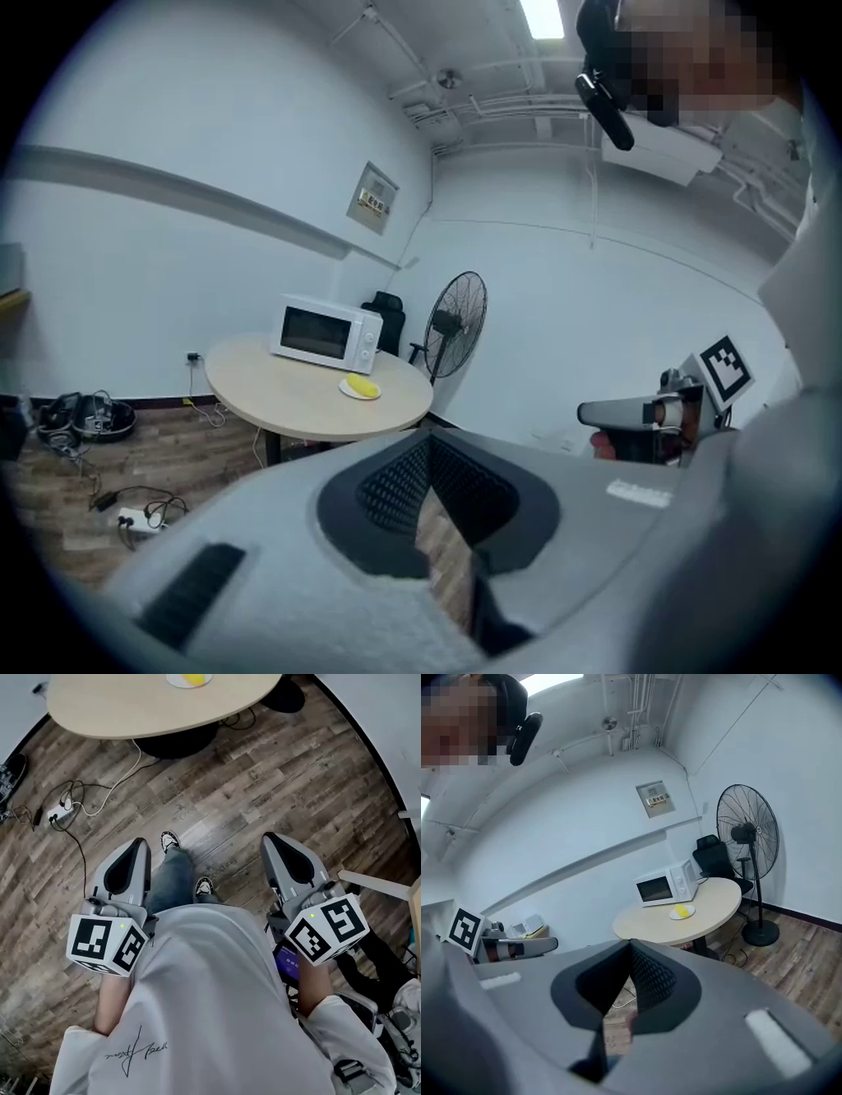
Question: Compared with the spot at (x=474, y=413), is the spot at (x=304, y=347) closer to the camera? Write 1 for yes and 0 for no.
Answer: 1

Question: Could you estimate how far the white microwave near (x=322, y=334) is from the camera? Answer in a sentence.
Answer: The white microwave near (x=322, y=334) is at a depth of 0.76 m.

Question: whats closer to the camera the spot at (x=336, y=244) or the spot at (x=272, y=405)
Answer in a sentence.
Answer: Between the spot at (x=336, y=244) and the spot at (x=272, y=405), the one more in the foreground is the spot at (x=272, y=405).

Question: Which of the spot at (x=513, y=278) and the spot at (x=263, y=266) is at the front, depth-wise? Answer in a sentence.
Answer: When the spot at (x=513, y=278) and the spot at (x=263, y=266) are compared by distance to the camera, the closer is the spot at (x=263, y=266).

Question: i need the depth for the spot at (x=402, y=253)
Answer in a sentence.
Answer: The camera is separated from the spot at (x=402, y=253) by 2.14 m.

Question: Using depth, how far is the white microwave near (x=322, y=334) from the spot at (x=402, y=253)? Answer in a sentence.
Answer: Taking depth into account, the white microwave near (x=322, y=334) and the spot at (x=402, y=253) are 1.67 m apart.

